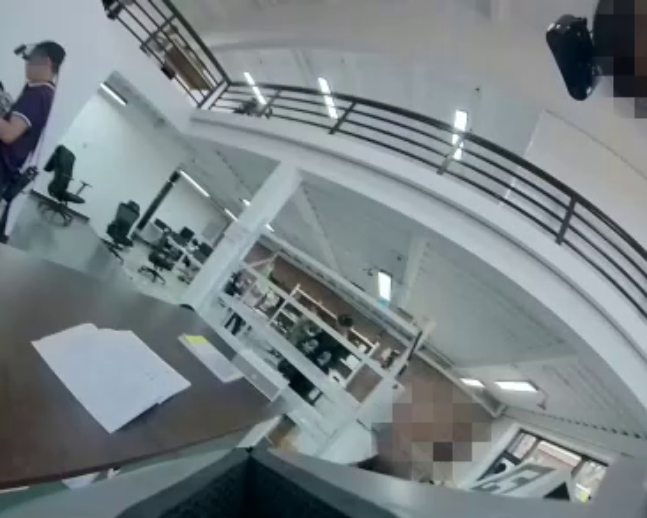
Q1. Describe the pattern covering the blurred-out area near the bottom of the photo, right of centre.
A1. pixelated blocky squares

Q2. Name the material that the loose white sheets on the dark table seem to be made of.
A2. paper

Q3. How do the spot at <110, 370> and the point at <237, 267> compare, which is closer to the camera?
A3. The spot at <110, 370>

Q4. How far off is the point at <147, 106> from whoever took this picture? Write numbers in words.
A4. Three hundred ninety-four centimetres

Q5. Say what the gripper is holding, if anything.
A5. nothing visible

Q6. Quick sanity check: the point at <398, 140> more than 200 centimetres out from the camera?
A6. Yes

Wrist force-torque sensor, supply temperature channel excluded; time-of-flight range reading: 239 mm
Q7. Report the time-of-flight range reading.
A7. 239 mm

